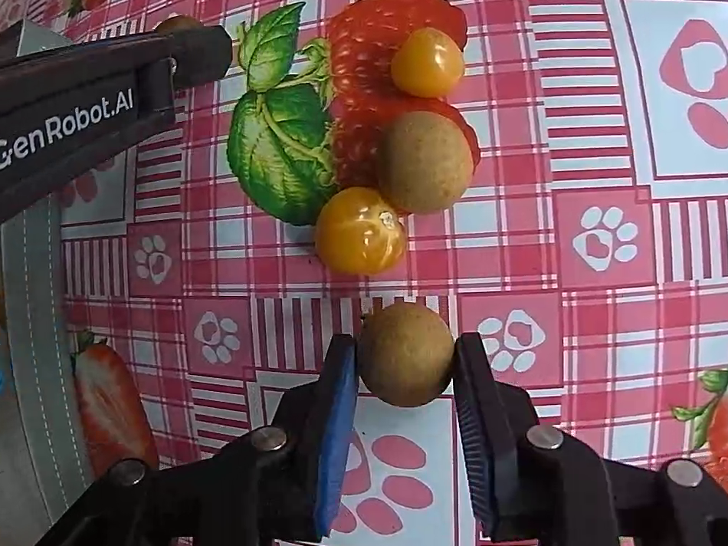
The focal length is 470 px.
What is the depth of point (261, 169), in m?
0.153
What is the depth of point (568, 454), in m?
0.069
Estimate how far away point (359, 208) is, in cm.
12.3
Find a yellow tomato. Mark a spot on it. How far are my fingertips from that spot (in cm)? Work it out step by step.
Where the fingertips would meet: at (407, 360), depth ≈ 12.9 cm
Yellow tomato: at (361, 231), depth ≈ 12.2 cm
Forward = object depth - fingertip depth = 12.2 - 12.9 = -0.7 cm
Right of the fingertips ≈ -1.2 cm
Down from the fingertips ≈ -3.6 cm
Total distance = sqrt(forward^2 + right^2 + down^2) = sqrt((-0.7)^2 + (-1.2)^2 + (-3.6)^2) = 3.9 cm
